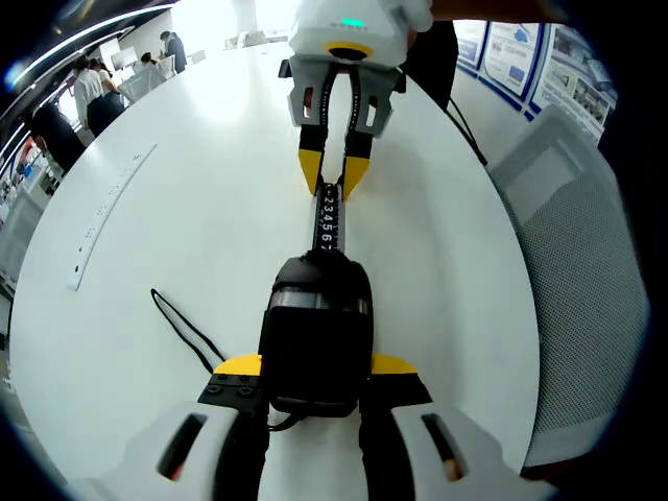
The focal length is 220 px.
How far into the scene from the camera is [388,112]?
0.162m

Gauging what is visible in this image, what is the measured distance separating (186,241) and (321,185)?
0.145 meters

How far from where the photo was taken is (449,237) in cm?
17.8

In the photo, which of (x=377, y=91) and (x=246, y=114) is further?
(x=246, y=114)

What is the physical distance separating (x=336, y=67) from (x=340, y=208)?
0.126 metres

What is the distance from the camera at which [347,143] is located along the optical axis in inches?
6.95

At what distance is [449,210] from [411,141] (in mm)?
123

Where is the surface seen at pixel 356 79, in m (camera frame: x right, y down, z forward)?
(0.028, -0.145, 0.141)

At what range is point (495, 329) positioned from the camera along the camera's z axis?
13.3 centimetres

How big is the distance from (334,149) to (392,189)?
0.291 feet

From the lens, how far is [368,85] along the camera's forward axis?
0.471 ft

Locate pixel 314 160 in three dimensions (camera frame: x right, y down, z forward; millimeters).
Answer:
(-7, -80, 180)

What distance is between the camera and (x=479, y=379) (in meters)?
0.115

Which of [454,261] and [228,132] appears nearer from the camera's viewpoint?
[454,261]

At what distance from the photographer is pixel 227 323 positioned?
5.86 inches

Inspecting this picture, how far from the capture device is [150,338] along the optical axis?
13.9 centimetres

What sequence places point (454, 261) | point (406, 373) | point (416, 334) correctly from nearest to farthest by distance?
point (406, 373) → point (416, 334) → point (454, 261)

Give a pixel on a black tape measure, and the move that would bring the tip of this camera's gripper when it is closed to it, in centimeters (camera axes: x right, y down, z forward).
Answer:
(315, 332), offset (-0.6, -2.6, -3.3)
